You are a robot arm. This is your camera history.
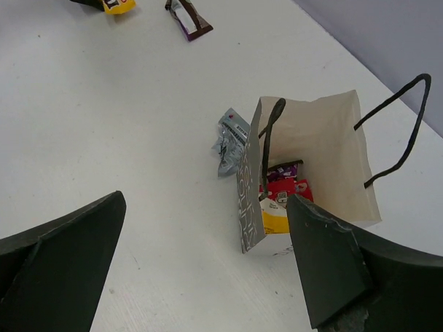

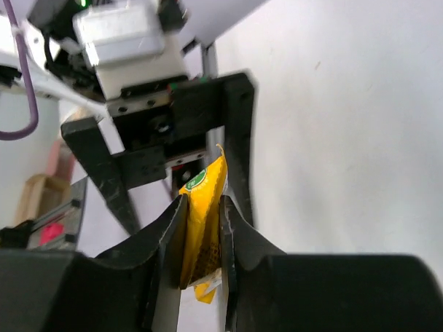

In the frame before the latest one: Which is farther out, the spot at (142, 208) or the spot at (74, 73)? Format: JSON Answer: {"value": "spot at (74, 73)"}
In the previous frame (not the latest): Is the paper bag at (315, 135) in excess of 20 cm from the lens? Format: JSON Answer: {"value": true}
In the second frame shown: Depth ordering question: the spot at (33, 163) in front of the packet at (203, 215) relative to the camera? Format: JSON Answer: {"value": false}
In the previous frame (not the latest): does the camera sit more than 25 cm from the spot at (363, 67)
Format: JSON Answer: {"value": true}
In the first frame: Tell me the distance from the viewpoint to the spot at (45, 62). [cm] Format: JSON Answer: {"value_cm": 55.4}
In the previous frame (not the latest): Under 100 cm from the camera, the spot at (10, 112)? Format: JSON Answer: {"value": true}
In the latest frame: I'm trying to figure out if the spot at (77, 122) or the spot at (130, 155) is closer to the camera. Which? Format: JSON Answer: {"value": "spot at (77, 122)"}
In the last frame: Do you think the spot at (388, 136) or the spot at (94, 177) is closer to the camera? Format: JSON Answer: {"value": "spot at (94, 177)"}
